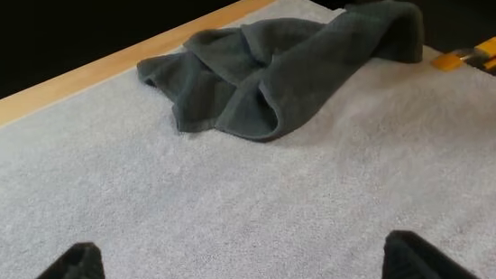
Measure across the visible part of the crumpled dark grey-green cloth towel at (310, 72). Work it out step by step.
Real size ≈ 33.1 cm
Edge pixels: (167, 98), (422, 52)
Size in the image = √((422 − 167)² + (98 − 52)²) = 259 px
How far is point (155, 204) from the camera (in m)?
0.542
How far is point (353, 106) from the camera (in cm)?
64.4
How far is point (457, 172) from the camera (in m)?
0.558
